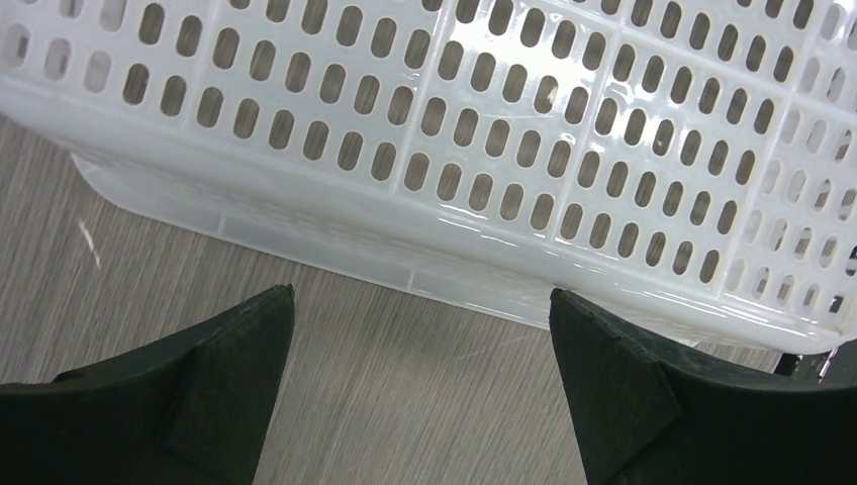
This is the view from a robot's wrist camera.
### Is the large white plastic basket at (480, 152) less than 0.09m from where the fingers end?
yes

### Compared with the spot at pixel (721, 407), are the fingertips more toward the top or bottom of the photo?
top

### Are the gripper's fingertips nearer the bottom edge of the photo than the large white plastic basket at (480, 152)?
yes

